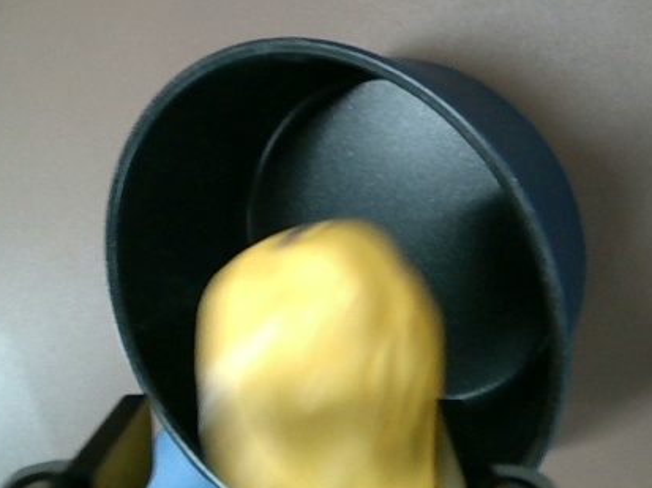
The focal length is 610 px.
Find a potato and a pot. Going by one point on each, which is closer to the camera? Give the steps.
Potato: pixel (316, 405), depth ~ 14.6 cm
Pot: pixel (460, 182), depth ~ 24.1 cm
Depths: 14.6 < 24.1
Closer: potato
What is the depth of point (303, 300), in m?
0.148
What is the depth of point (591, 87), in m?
0.222
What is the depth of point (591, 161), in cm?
22.6
